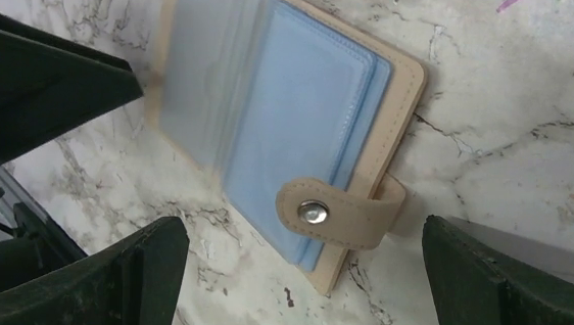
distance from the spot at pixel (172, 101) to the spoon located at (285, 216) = Not in frame.
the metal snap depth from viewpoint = 14.1 cm.
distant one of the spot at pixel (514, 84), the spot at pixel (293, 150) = The spot at pixel (293, 150).
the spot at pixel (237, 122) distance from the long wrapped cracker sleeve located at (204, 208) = Not visible.
